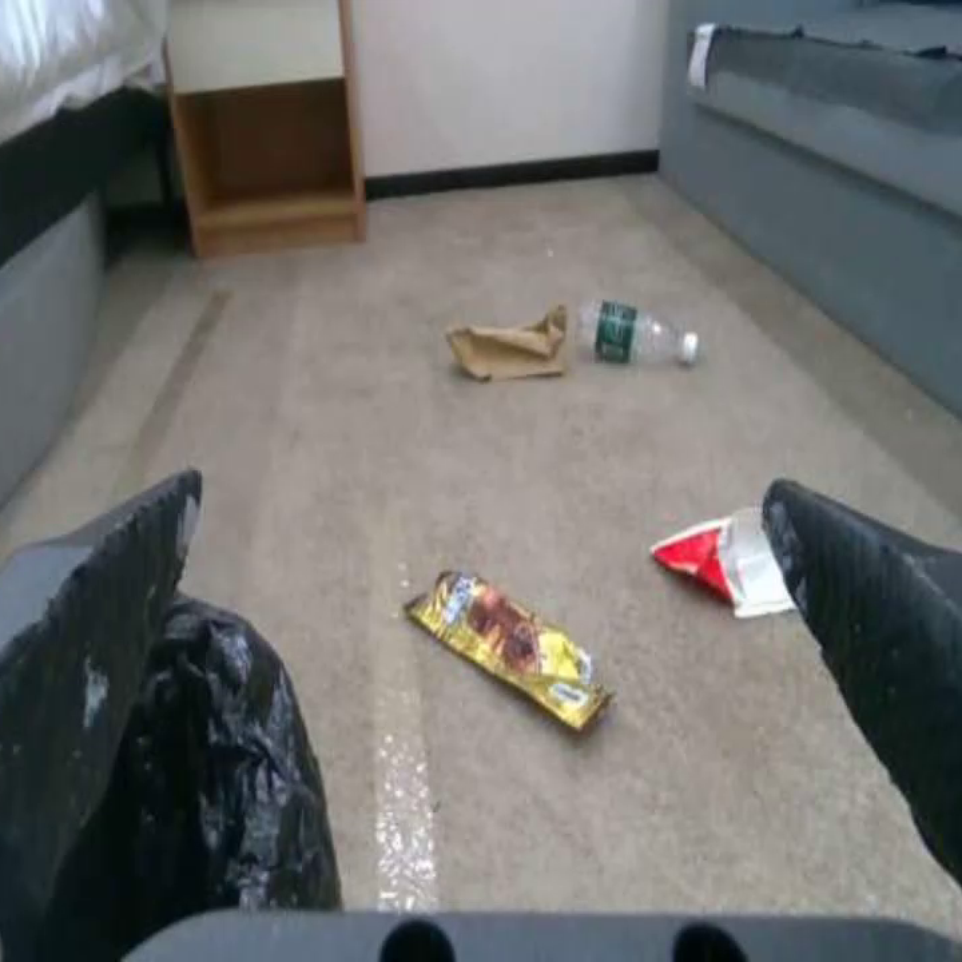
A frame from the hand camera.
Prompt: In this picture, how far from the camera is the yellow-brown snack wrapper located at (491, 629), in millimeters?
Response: Approximately 605 mm.

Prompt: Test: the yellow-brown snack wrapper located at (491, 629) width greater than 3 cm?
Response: Yes.

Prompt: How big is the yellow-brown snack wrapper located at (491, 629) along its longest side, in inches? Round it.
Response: Roughly 7 in at its longest.

